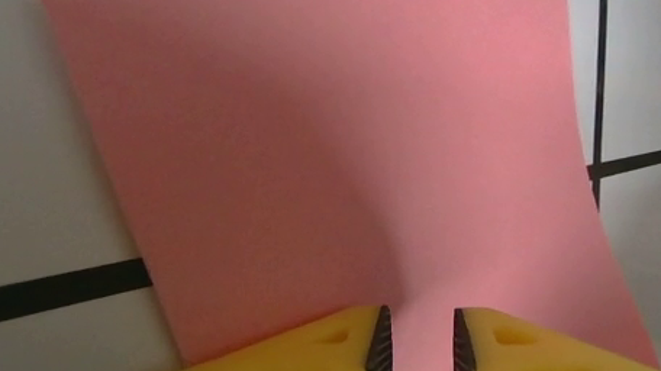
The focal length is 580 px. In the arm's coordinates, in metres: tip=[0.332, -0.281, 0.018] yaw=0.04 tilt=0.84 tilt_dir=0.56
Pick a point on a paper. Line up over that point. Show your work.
Paper: pixel (345, 121)
Going straight down, the gripper lands at: (389, 316)
Offset right in the picture ≈ -0.009 m
Offset up in the picture ≈ 0.034 m
Picture right, in the arm's axes = (cos(yaw), sin(yaw)) = (cos(0.04), sin(0.04)) = (0.999, 0.040)
Picture up, in the arm's axes = (-sin(yaw), cos(yaw)) = (-0.040, 0.999)
Move = offset right · picture right + offset up · picture up = -0.009 · (0.999, 0.040) + 0.034 · (-0.040, 0.999) = (-0.010, 0.034) m
New position = tip + move = (0.332, -0.281) + (-0.010, 0.034) = (0.322, -0.247) m
Distance to move = √((-0.010)² + 0.034²) = 0.035 m
Lined up before moving (within 0.02 m)? 0.035 ≥ 0.02, so no
